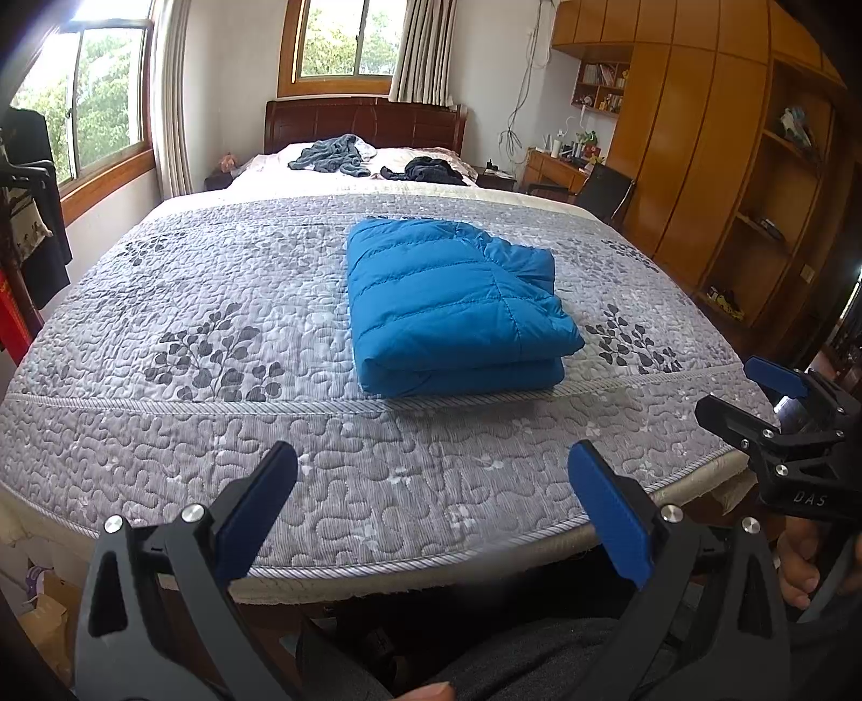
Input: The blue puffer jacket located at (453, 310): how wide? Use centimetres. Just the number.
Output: 22.3
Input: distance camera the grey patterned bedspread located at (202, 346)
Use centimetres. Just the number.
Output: 32.9
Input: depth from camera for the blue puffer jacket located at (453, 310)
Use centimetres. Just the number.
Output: 30.4
